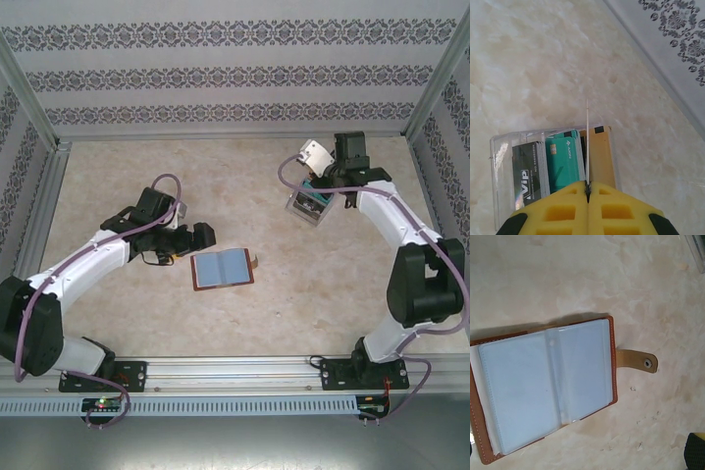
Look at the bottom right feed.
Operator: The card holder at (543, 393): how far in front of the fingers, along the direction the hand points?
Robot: 9.5 centimeters more.
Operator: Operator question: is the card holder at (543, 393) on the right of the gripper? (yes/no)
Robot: no
